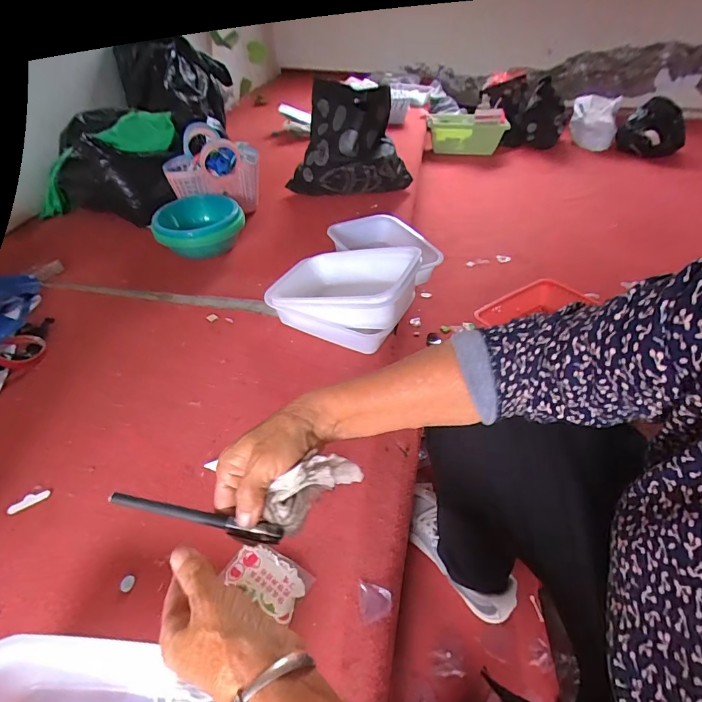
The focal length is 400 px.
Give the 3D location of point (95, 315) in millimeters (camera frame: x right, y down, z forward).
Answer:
(-590, -83, 929)

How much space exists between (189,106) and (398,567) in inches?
65.46

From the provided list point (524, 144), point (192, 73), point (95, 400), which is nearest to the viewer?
point (95, 400)

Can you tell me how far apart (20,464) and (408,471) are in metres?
0.627

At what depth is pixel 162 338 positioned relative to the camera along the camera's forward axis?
878 millimetres

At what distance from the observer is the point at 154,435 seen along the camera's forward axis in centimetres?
68.3

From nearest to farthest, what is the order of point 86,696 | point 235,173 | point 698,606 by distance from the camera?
point 698,606, point 86,696, point 235,173

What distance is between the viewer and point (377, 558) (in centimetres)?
54.7

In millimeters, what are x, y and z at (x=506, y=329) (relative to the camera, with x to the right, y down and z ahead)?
(131, -18, 340)

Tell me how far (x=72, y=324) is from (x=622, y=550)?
1039 mm

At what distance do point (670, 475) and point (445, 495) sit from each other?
233 mm

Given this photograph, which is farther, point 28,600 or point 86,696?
point 28,600

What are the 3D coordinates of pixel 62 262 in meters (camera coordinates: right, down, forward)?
(-0.786, -0.242, 1.096)

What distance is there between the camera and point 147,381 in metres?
0.773

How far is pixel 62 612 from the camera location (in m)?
0.496

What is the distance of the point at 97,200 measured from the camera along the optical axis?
1228mm

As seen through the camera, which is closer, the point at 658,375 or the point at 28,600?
the point at 658,375

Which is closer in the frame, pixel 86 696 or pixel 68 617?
pixel 86 696

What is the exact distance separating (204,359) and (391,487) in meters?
0.451

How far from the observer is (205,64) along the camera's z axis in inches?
64.58

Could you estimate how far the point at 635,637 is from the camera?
22.6cm

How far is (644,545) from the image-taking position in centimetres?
23.8

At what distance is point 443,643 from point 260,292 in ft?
2.642
